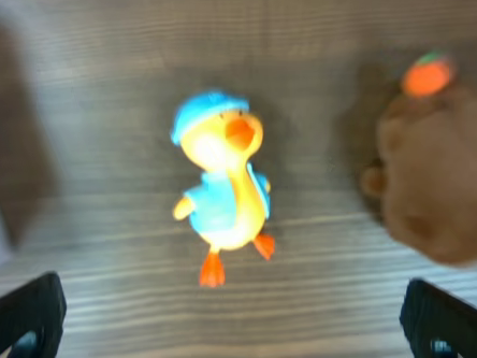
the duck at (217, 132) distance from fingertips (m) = 0.126
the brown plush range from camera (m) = 0.193
